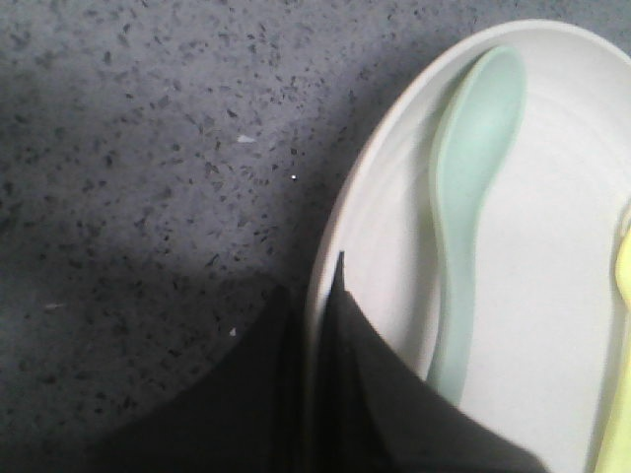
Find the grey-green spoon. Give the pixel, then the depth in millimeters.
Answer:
(472, 207), 176 millimeters

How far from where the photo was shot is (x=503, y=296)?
18.6 centimetres

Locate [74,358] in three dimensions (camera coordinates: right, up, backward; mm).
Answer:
(-55, -33, -111)

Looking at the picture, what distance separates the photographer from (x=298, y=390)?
0.355 ft

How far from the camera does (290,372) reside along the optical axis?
0.10 m

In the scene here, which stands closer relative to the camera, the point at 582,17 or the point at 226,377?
the point at 226,377

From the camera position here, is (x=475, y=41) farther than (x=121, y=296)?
Yes

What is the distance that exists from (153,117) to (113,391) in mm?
69

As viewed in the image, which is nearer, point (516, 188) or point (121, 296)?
point (121, 296)

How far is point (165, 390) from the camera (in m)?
0.12

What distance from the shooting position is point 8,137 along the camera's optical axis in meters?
0.11

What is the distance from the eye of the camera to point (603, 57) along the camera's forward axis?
18.4cm

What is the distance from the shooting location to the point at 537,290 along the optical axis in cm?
19.5

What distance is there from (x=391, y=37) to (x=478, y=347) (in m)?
0.12

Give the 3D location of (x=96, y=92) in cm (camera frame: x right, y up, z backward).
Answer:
(-5.5, 3.1, -12.1)

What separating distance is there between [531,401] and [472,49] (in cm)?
13.4

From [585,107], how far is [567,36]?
4.3 centimetres

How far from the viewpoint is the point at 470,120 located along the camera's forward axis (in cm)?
16.7
